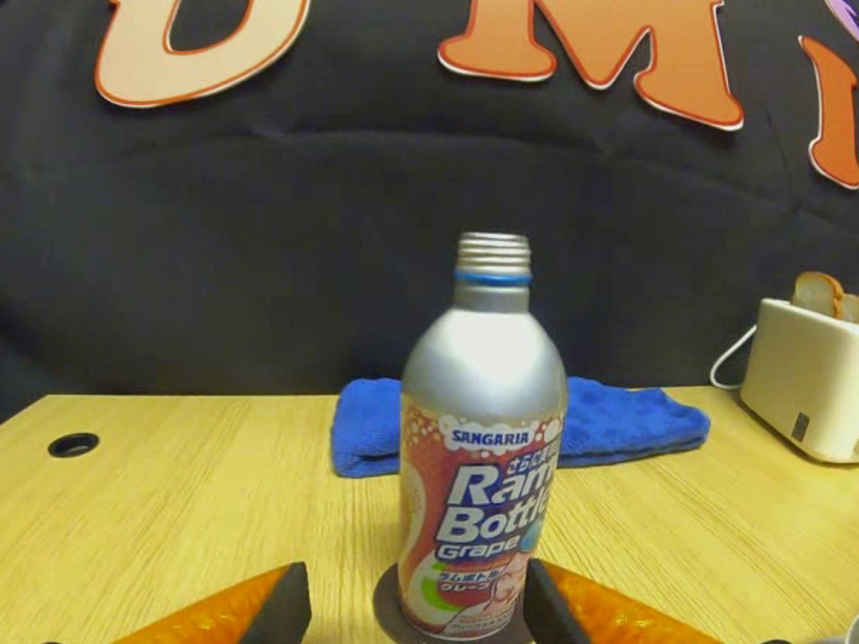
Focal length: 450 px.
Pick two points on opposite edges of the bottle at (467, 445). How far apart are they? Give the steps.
True span ≈ 5.0 cm
Endpoints: (400, 443), (558, 448)
Apparent span = √((558 − 400)² + (448 − 443)²) = 158 px
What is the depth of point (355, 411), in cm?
35.7
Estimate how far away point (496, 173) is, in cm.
37.0
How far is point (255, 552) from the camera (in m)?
0.23
